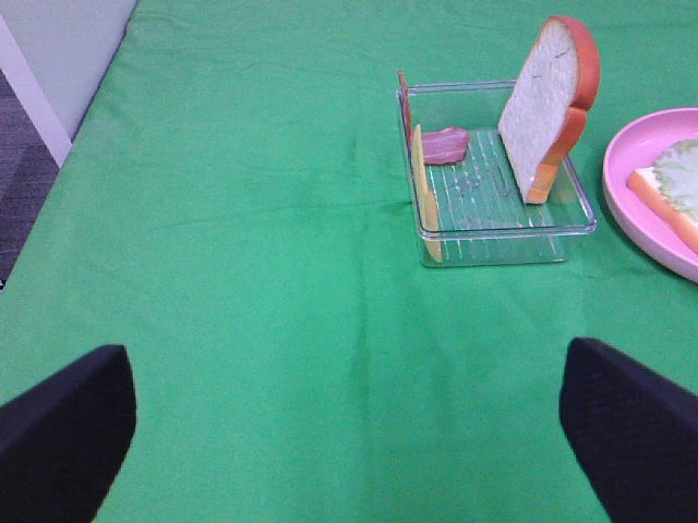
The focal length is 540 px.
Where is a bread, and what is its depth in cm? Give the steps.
Location: (543, 114)
Endpoints: (516, 180), (584, 26)
Apparent span = sqrt((584 - 516)**2 + (180 - 26)**2) = 168 px
Real span ~ 13.5 cm
Distance from the camera = focal length * real span / apparent span = 540 * 13.5 / 168 = 43.4 cm
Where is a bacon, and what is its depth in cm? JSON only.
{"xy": [447, 144], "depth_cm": 52.4}
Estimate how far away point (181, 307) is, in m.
0.421
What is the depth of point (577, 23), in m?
0.418
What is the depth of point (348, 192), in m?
0.497
